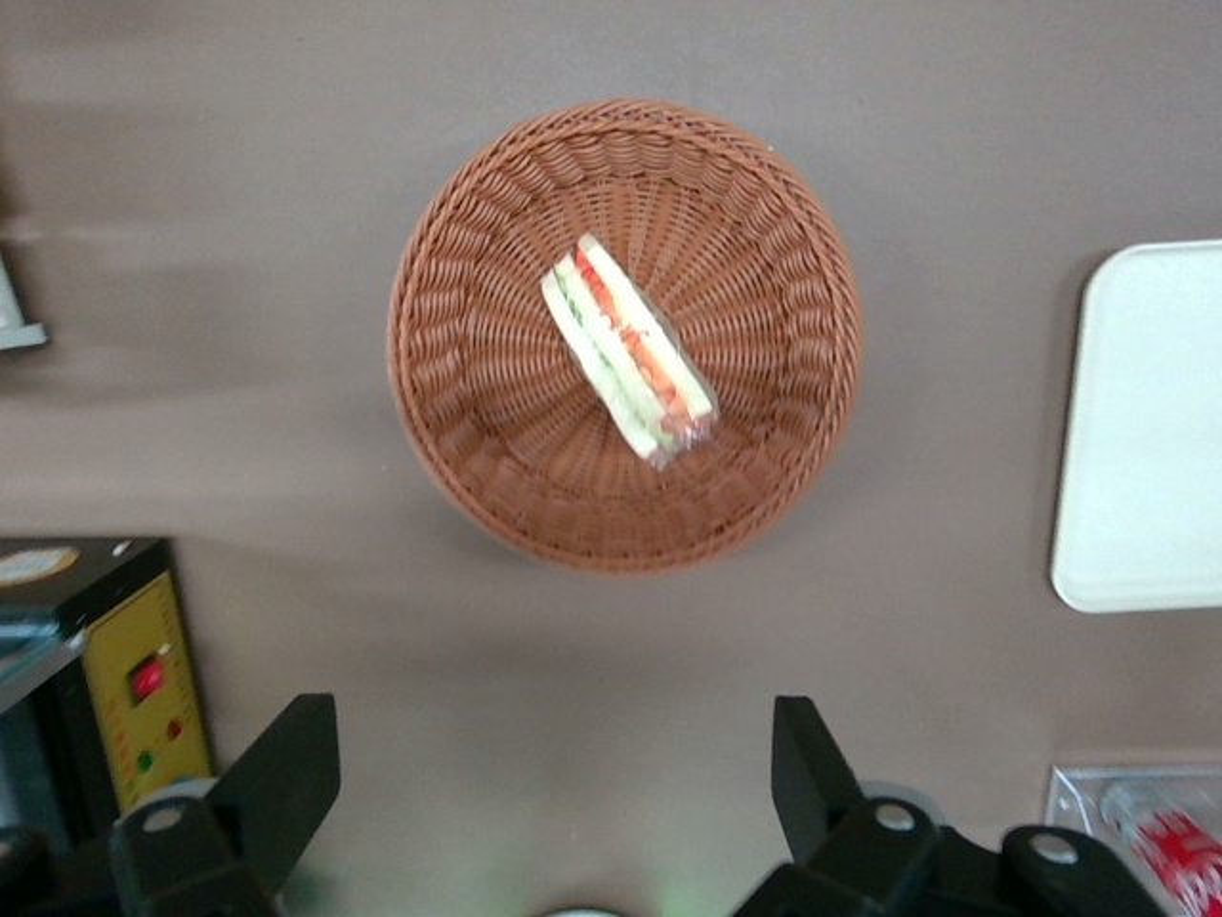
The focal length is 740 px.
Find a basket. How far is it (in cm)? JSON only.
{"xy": [449, 344], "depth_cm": 49.2}
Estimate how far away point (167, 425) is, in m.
0.533
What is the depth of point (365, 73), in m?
0.464
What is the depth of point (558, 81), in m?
0.463
